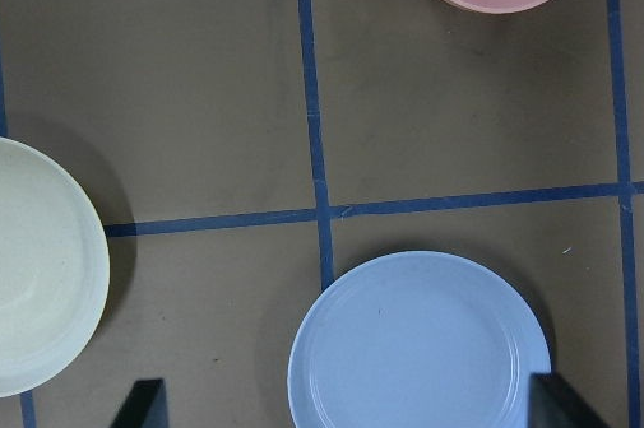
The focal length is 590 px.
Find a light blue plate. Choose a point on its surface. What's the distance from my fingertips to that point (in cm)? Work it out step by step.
Where the fingertips would meet: at (343, 389), depth ≈ 16.0 cm
Light blue plate: at (418, 368), depth ≈ 47.3 cm
Ahead = object depth - fingertip depth = 47.3 - 16.0 = 31.3 cm
Right of the fingertips ≈ 8.3 cm
Down from the fingertips ≈ 9.6 cm
Total distance = √(ahead² + right² + down²) = √(31.3² + 8.3² + 9.6²) = 33.8 cm
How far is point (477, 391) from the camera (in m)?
0.474
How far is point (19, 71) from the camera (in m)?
0.463
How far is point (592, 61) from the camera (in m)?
0.465
